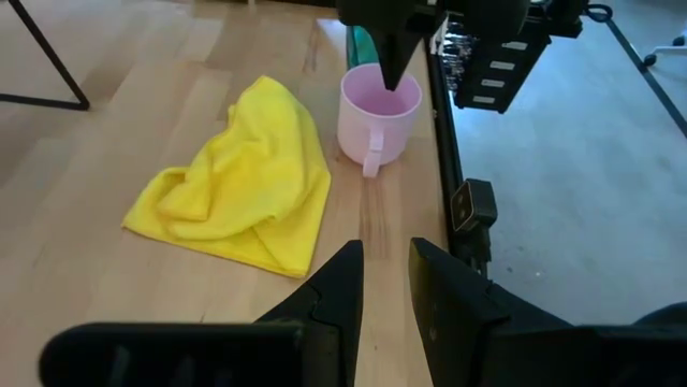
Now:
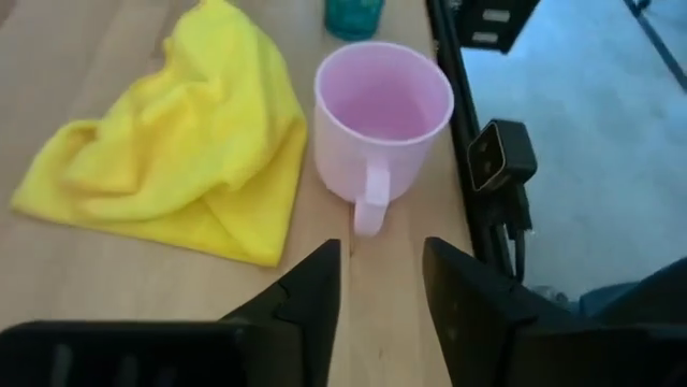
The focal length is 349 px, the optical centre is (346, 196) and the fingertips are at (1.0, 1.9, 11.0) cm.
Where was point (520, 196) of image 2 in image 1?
[484, 236]
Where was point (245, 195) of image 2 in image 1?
[284, 225]
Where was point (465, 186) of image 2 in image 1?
[448, 226]
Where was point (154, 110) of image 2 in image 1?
[222, 161]
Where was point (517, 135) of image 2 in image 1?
[484, 192]
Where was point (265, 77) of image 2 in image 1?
[301, 141]
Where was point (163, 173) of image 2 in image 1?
[226, 207]
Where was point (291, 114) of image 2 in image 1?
[319, 169]
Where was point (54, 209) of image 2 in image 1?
[151, 229]
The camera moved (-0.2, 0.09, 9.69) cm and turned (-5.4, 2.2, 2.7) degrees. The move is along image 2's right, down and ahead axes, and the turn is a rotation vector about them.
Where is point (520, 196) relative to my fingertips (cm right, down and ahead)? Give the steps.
Match in image 1: (484, 236)
Lens distortion: small
Corrected for the turn = (484, 236) rotated by (5.4, -2.2, -2.7) degrees = (469, 197)
Parallax in x = 469 - 520 = -51 px
Pixels from centre = 469 - 346 = 123 px
Depth = (focal length * move right - pixels from centre * move ahead) / parallax = (349 * (-0.2) - 123 * 9.69) / (-51) = (-69.8 - 1191.87) / (-51) = -1261.67 / (-51) = 24.7 cm
Right of the camera = (x - centre x) * depth / focal length = (520 - 346) * 24.7 / 349 = 12.3 cm
Down from the camera = (y - centre y) * depth / focal length = (196 - 196) * 24.7 / 349 = 0.0 cm
From the fingertips = (right, down, depth) - fingertips = (12.3, 0.0, 24.7) - (1.0, 1.9, 11.0) = (11.3, -1.9, 13.7) cm
Would the fingertips close on that exact spot? no
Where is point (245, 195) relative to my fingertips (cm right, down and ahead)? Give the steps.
Match in image 1: (284, 225)
Lens distortion: small
Corrected for the turn = (284, 225) rotated by (5.4, -2.2, -2.7) degrees = (271, 195)
Parallax in x = 271 - 245 = 26 px
Pixels from centre = 271 - 346 = -75 px
Depth = (focal length * move right - pixels from centre * move ahead) / parallax = (349 * (-0.2) - (-75) * 9.69) / 26 = (-69.8 - (-726.75)) / 26 = 656.95 / 26 = 25.3 cm
Right of the camera = (x - centre x) * depth / focal length = (245 - 346) * 25.3 / 349 = -7.3 cm
Down from the camera = (y - centre y) * depth / focal length = (195 - 196) * 25.3 / 349 = -0.1 cm
From the fingertips = (right, down, depth) - fingertips = (-7.3, -0.1, 25.3) - (1.0, 1.9, 11.0) = (-8.3, -2.0, 14.3) cm
Would the fingertips close on that exact spot? no
